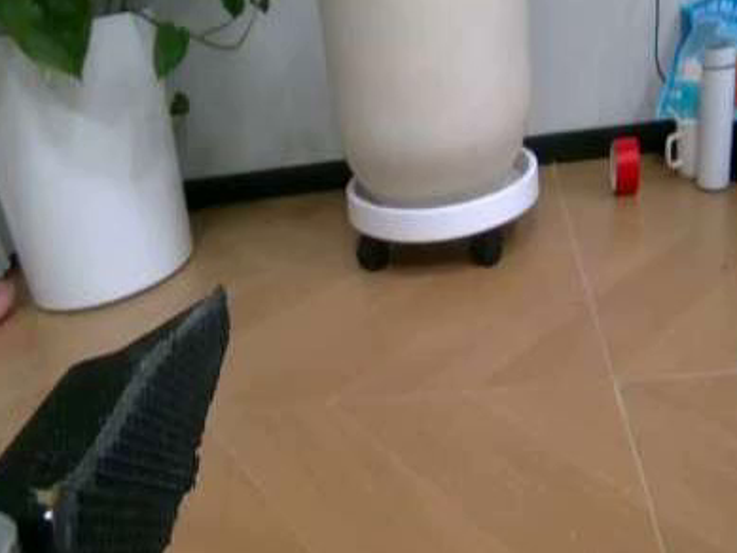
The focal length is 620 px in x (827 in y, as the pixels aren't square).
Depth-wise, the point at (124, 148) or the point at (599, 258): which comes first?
point at (599, 258)
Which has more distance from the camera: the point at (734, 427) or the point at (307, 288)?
point at (307, 288)
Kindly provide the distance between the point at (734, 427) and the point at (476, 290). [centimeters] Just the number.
48
